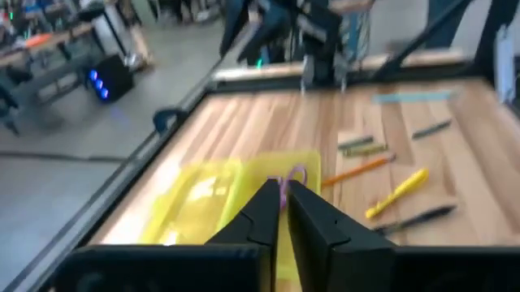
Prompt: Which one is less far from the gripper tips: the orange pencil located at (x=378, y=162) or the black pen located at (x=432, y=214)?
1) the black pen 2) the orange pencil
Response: 1

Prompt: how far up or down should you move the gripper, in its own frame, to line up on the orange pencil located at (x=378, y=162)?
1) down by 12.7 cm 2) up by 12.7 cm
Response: 1

